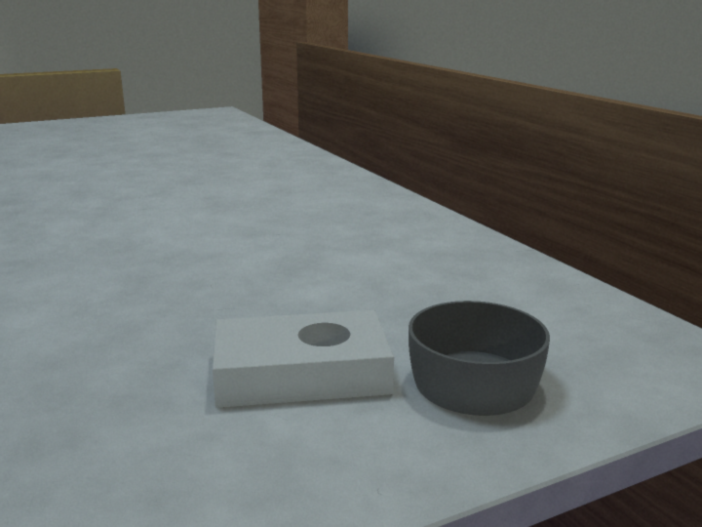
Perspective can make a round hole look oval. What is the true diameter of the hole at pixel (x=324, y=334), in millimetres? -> 40
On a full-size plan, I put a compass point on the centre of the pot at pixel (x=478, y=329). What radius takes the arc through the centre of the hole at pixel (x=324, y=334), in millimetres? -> 114
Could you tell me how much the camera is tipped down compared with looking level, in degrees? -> 21
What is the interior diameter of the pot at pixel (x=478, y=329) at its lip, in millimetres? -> 96
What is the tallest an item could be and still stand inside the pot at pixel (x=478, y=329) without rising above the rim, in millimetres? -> 41
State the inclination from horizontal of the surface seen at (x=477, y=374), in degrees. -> 88
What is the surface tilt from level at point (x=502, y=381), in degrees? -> 85
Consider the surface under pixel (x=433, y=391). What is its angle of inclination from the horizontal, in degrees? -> 77
